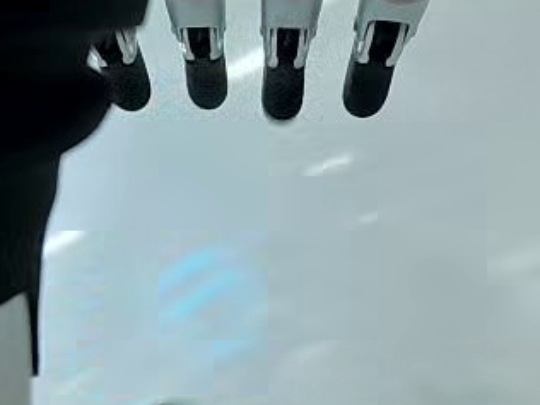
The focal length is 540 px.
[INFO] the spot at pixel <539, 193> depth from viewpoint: 29 centimetres
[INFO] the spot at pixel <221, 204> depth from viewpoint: 35 centimetres
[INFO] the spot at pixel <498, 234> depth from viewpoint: 29 centimetres
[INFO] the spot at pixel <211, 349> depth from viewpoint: 31 centimetres
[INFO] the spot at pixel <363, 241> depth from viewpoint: 31 centimetres
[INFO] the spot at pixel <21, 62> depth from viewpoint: 6 centimetres
